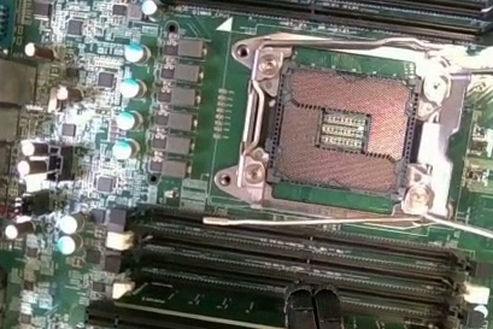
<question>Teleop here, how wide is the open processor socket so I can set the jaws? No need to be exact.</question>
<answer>6 centimetres.</answer>
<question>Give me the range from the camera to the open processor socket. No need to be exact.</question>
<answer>20 centimetres.</answer>
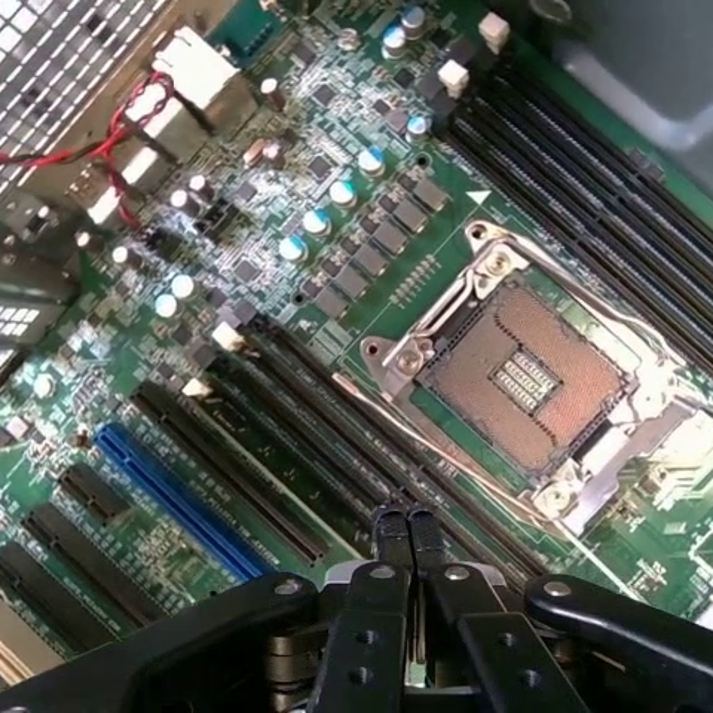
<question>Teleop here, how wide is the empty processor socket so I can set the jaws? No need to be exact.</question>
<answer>6 centimetres.</answer>
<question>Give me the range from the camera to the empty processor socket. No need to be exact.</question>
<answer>21 centimetres.</answer>
